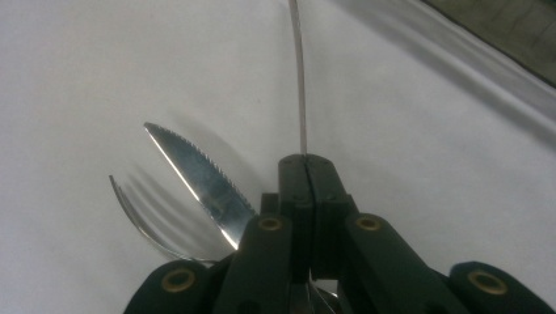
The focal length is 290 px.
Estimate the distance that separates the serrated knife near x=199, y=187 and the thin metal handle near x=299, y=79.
~6.7 centimeters
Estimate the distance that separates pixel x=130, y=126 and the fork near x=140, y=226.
~4.7 centimeters
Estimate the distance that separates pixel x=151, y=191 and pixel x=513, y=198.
~15.6 centimeters
